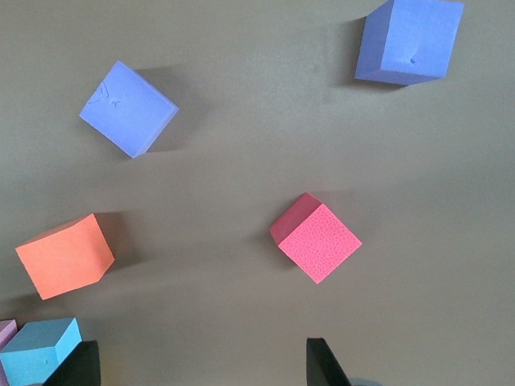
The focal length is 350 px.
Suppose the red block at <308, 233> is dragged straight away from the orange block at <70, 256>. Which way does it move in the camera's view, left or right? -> right
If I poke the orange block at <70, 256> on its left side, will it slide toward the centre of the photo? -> yes
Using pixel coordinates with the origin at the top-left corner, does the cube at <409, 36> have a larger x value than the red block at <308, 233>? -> yes
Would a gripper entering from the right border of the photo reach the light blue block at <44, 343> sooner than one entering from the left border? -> no
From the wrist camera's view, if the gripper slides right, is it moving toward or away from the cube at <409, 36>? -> toward
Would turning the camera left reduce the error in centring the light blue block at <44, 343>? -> yes
